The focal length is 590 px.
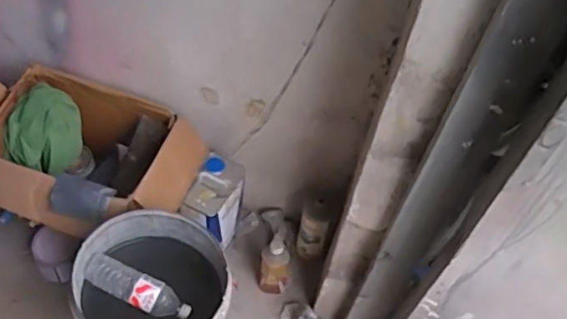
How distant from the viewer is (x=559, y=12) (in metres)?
0.789

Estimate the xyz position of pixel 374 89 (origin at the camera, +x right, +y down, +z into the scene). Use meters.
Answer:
(0.186, -0.146, 1.311)

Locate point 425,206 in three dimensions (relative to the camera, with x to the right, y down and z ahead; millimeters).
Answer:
(241, 83, 1077)

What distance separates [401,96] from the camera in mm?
983

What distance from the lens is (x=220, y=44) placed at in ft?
4.408

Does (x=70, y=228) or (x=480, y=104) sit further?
(x=70, y=228)

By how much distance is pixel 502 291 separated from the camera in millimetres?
1014

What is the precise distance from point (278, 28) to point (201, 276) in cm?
61.8

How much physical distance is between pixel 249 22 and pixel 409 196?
491 mm

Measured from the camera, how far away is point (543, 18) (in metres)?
0.795

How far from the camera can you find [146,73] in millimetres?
1495

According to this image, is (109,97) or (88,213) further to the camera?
(109,97)

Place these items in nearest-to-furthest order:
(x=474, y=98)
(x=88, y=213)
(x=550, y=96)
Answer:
(x=550, y=96)
(x=474, y=98)
(x=88, y=213)

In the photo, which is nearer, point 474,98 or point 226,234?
point 474,98

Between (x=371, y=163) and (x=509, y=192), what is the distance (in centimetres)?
28.4

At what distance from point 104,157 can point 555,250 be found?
1.071m

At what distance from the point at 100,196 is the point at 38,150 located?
10.78 inches

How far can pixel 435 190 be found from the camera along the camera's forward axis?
3.406 ft

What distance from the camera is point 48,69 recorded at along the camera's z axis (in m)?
1.381

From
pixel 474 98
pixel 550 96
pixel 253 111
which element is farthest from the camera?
pixel 253 111

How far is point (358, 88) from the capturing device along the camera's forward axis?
4.315 feet

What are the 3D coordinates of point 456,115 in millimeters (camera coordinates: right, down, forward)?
(248, -62, 930)

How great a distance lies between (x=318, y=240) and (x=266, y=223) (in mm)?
233
